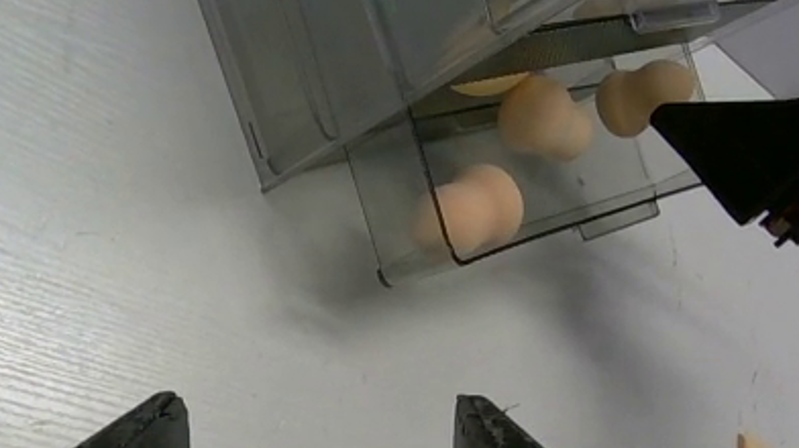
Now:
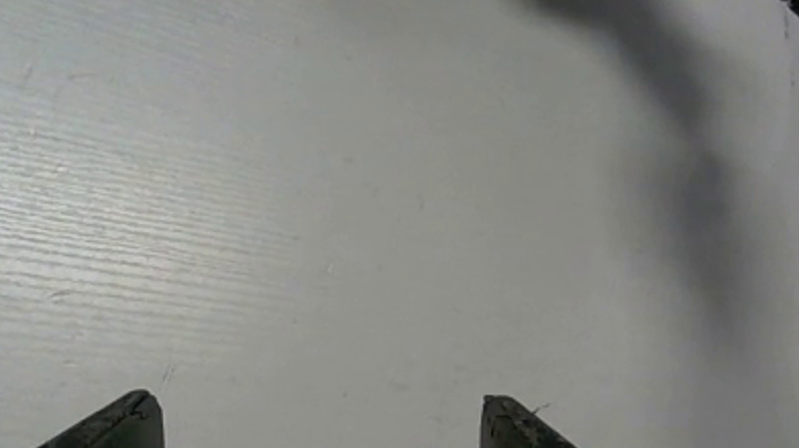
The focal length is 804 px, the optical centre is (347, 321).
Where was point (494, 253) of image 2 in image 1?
[424, 426]
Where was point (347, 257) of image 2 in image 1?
[297, 417]
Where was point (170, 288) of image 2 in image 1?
hidden
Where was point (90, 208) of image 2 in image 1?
[78, 349]
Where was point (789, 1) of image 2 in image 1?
moved
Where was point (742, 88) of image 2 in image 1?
[638, 304]
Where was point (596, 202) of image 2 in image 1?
[513, 389]
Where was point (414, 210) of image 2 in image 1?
[359, 381]
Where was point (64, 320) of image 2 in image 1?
out of view
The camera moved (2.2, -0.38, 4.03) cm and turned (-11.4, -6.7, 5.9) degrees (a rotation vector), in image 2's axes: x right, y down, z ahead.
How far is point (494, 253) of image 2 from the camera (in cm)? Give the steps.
In image 1: (424, 426)
Lens distortion: small
With the camera's turn undone = (424, 426) rotated by (11.4, 6.7, -5.9) degrees = (522, 252)
Disparity in x = 522 - 494 = 28 px
Pixels from centre = 522 - 347 = 175 px
Depth = (focal length · move right - pixels from centre · move ahead) / disparity = (804 · 2.2 - 175 · 4.03) / 28 = (1768.8 - 705.25) / 28 = 1063.55 / 28 = 38.0 cm
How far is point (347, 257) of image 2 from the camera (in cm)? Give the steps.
In image 1: (297, 417)
Lens distortion: small
With the camera's turn undone = (297, 417) rotated by (11.4, 6.7, -5.9) degrees = (393, 256)
Disparity in x = 393 - 347 = 46 px
Pixels from centre = 393 - 347 = 46 px
Depth = (focal length · move right - pixels from centre · move ahead) / disparity = (804 · 2.2 - 46 · 4.03) / 46 = (1768.8 - 185.38) / 46 = 1583.42 / 46 = 34.4 cm
